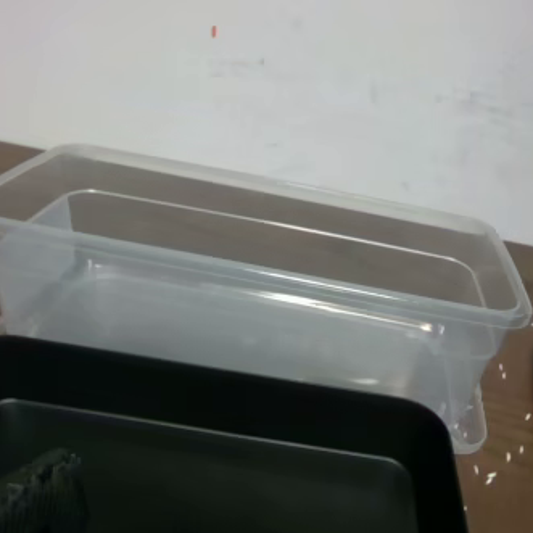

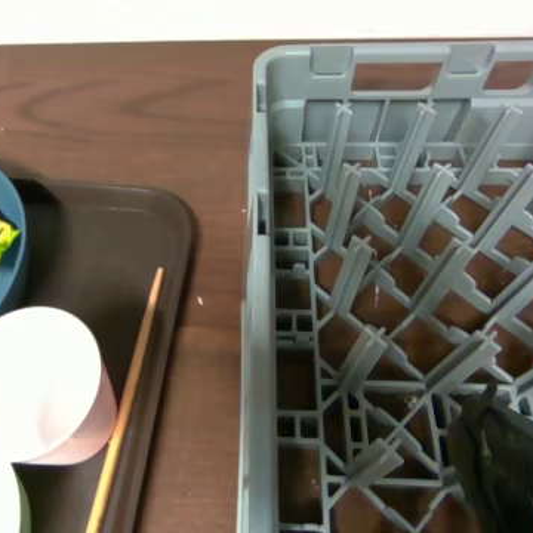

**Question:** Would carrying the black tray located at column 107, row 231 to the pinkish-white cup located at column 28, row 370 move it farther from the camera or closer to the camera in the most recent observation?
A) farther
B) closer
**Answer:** B

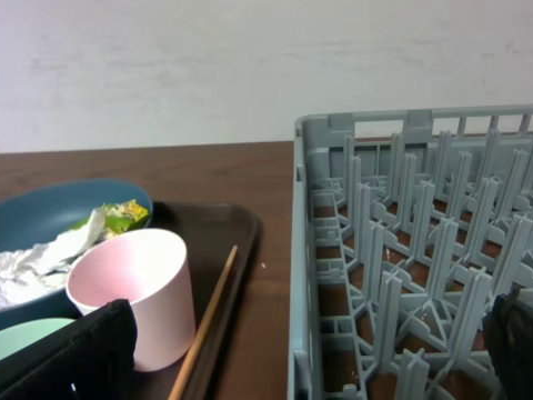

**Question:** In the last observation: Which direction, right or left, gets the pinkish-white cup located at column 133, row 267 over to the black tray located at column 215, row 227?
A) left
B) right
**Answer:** B

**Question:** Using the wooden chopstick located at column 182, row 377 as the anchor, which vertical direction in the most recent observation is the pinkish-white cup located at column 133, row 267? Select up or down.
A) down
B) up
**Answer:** B

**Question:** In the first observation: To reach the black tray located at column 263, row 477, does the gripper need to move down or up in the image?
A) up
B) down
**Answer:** B

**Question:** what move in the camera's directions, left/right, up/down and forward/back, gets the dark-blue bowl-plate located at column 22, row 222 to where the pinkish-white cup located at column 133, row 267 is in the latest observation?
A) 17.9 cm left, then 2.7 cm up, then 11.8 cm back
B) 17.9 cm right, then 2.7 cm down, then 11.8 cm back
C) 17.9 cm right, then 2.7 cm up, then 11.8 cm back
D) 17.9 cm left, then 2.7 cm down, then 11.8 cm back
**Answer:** B

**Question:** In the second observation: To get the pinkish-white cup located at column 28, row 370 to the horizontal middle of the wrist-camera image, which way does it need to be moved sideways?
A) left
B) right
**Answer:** B

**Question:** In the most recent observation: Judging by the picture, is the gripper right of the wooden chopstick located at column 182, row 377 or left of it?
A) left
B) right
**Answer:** B

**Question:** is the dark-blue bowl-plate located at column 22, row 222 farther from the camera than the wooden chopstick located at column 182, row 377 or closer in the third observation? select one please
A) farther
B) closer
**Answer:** A

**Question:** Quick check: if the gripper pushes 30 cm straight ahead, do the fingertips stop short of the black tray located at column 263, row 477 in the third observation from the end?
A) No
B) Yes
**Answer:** A

